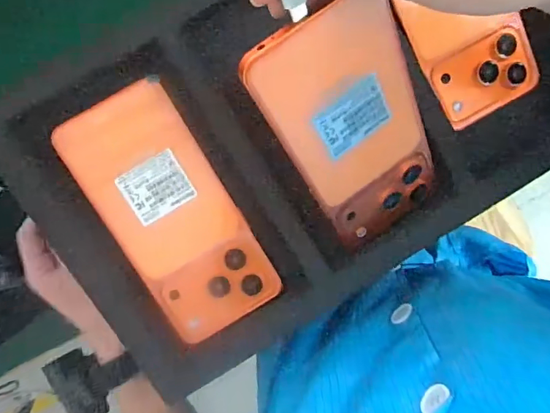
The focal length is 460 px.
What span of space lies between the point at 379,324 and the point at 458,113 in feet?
0.561

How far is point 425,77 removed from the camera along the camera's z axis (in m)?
0.296

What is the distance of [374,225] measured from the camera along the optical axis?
30.3 centimetres

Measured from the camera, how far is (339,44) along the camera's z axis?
0.701 feet

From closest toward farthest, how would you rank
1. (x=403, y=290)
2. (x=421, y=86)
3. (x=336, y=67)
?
(x=336, y=67)
(x=421, y=86)
(x=403, y=290)

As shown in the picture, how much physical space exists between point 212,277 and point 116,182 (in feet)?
0.282

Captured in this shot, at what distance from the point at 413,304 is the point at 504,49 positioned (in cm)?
19.9

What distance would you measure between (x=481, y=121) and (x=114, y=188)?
248 mm

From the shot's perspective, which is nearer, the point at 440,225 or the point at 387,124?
the point at 387,124

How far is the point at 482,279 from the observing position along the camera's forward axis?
0.409 metres

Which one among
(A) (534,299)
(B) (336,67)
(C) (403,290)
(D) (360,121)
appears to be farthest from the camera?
(C) (403,290)

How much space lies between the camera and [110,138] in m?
0.294

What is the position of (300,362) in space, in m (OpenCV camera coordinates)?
(0.021, 0.120, 0.358)

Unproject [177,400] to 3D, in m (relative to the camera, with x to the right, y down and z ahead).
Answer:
(-0.093, 0.188, 0.460)

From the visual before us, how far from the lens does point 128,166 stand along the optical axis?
0.976ft

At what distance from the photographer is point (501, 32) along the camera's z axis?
0.296 m

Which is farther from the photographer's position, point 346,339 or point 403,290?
point 403,290

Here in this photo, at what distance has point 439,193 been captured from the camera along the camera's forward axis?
0.307 meters

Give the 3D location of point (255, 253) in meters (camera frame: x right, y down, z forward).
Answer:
(-0.012, 0.031, 0.311)

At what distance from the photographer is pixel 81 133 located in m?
0.292

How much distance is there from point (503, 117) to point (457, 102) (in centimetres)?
3.7

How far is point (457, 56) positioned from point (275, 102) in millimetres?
154

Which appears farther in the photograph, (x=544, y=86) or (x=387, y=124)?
(x=544, y=86)
